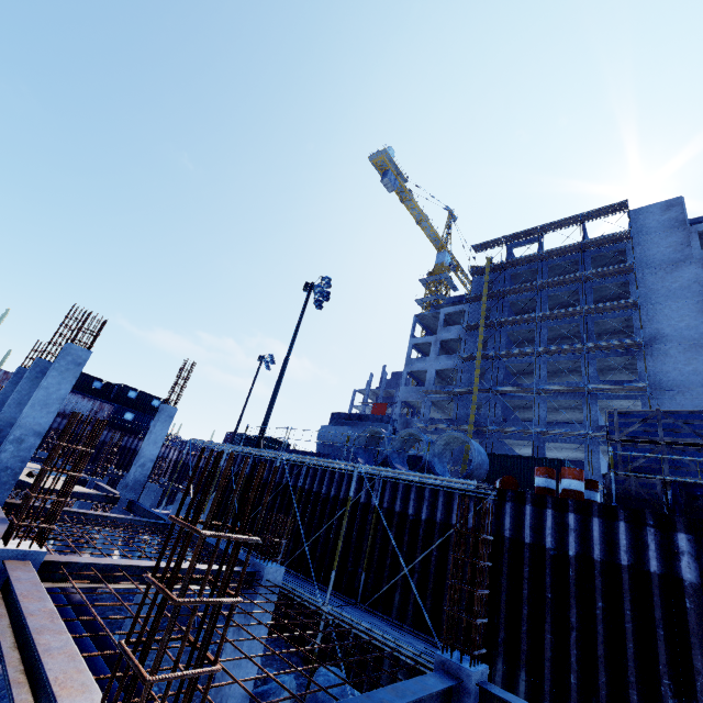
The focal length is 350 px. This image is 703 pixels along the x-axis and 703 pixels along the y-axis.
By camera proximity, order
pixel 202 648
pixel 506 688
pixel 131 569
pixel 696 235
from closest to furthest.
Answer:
1. pixel 202 648
2. pixel 131 569
3. pixel 506 688
4. pixel 696 235

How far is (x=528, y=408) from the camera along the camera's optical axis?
122 feet

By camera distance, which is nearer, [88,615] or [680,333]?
[88,615]

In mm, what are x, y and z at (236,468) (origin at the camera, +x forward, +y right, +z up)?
(18219, -5950, -6063)

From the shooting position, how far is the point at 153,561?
6.90m

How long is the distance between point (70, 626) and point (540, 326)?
39448 mm

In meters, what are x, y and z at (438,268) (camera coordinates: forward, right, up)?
(65.50, 16.27, 15.45)

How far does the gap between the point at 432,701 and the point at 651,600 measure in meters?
5.81

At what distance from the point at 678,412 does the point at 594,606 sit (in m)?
5.25

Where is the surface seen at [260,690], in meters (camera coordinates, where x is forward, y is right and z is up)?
(8.45, -2.18, -8.14)

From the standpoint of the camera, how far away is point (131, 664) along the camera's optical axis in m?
2.22

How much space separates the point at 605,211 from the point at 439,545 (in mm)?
41272

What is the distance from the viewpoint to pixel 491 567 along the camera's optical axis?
9.37m

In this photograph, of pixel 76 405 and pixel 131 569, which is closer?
pixel 131 569

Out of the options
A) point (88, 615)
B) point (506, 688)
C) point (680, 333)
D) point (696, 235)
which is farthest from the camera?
point (696, 235)

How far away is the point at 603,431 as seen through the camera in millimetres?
29156

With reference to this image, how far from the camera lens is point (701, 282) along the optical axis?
29594mm

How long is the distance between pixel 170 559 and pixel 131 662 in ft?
1.87

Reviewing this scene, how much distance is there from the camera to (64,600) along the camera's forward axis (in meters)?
9.15

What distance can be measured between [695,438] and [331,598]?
10.8 m

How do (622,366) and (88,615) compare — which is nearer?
(88,615)

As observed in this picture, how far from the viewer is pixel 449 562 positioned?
32.7 ft

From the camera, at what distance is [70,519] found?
978 centimetres
